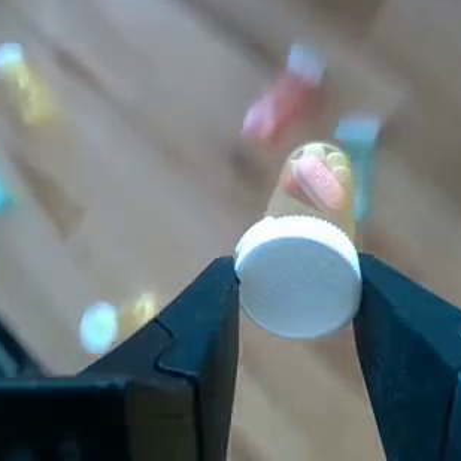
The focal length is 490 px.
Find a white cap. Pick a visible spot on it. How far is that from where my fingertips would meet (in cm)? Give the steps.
Where the fingertips would meet: pixel (300, 276), depth ≈ 10.9 cm
White cap: pixel (297, 258), depth ≈ 9.2 cm
Forward = object depth - fingertip depth = 9.2 - 10.9 = -1.7 cm
Right of the fingertips ≈ -0.2 cm
Down from the fingertips ≈ -0.6 cm
Total distance = √(forward² + right² + down²) = √((-1.7)² + (-0.2)² + (-0.6)²) = 1.8 cm
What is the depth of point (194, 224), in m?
0.37
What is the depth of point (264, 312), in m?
0.10
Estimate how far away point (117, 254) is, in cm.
39.1
